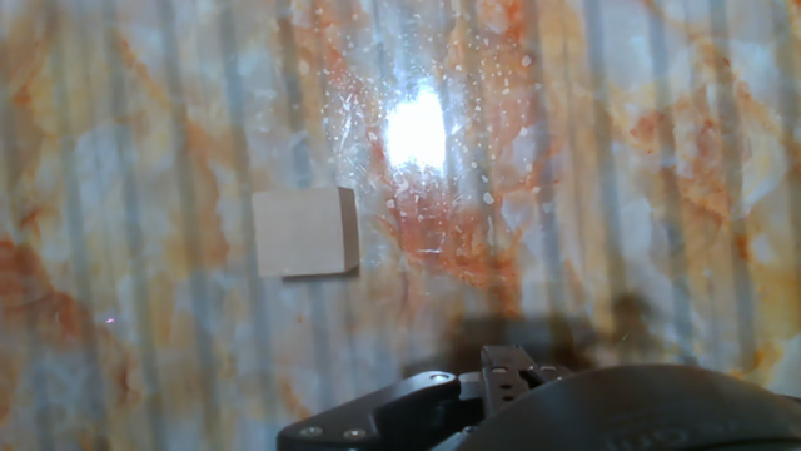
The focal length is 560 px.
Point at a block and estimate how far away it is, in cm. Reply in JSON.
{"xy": [307, 224], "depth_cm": 37.2}
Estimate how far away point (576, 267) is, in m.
0.425
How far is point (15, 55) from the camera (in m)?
0.439
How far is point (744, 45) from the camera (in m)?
0.415
